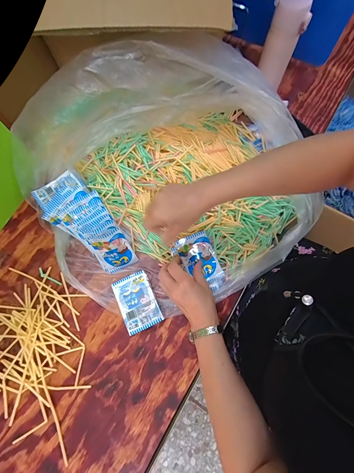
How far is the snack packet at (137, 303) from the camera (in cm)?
45.1
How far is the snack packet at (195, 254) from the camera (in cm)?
46.5
